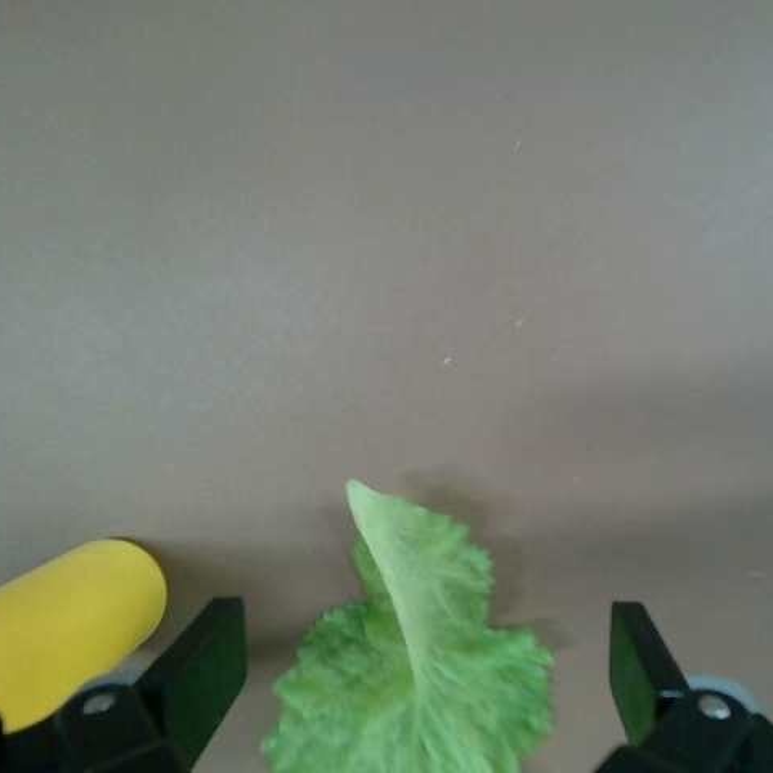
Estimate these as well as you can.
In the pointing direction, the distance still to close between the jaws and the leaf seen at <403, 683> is 7.9cm.
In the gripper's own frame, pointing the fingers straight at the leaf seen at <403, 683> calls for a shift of 1.7cm left and 6.9cm down.
